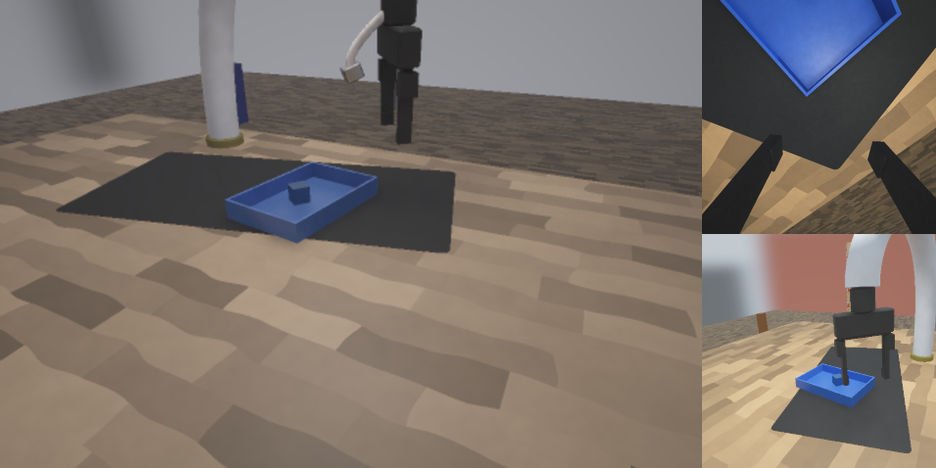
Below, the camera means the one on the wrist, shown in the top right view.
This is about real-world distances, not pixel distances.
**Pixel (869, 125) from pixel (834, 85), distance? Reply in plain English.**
Just about 0.109 metres.

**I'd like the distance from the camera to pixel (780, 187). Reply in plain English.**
It's about 0.285 metres away.

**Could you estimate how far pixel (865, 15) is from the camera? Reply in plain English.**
That's 0.152 metres.

